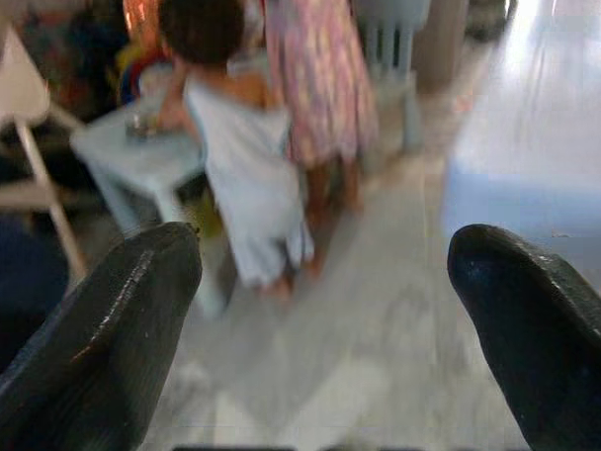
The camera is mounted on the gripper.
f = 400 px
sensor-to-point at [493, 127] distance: 9.5 inches.
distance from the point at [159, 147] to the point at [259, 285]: 16.9 inches.
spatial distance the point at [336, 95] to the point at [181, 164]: 16.8 inches.
